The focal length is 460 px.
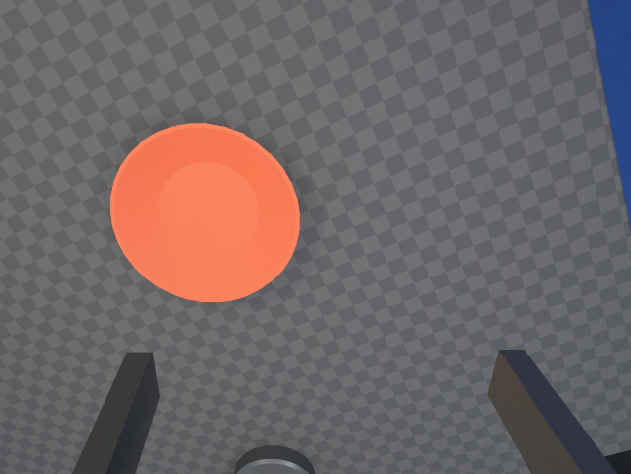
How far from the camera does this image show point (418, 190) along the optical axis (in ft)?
1.235

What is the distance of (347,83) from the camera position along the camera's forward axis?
0.341 meters

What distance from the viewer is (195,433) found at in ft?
1.555

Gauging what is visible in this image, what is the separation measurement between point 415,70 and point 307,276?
18.7cm

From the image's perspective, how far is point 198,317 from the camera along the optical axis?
41.8 cm

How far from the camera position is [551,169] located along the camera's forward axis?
37.4 cm

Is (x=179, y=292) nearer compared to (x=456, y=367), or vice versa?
(x=179, y=292)

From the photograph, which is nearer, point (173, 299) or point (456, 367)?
point (173, 299)

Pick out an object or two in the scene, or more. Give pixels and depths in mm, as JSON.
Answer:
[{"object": "plate", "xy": [204, 212], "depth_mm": 373}]

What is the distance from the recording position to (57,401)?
1.486 ft

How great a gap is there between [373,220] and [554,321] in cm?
19.4

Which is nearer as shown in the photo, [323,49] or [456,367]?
[323,49]

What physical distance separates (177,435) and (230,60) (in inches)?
14.98

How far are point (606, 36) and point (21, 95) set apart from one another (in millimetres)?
733

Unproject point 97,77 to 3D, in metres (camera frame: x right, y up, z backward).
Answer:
(-0.165, 0.120, -0.331)

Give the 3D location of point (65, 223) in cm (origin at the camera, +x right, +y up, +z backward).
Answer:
(-21.6, 1.1, -37.6)

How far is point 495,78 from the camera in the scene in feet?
1.131

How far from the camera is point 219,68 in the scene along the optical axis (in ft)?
1.092
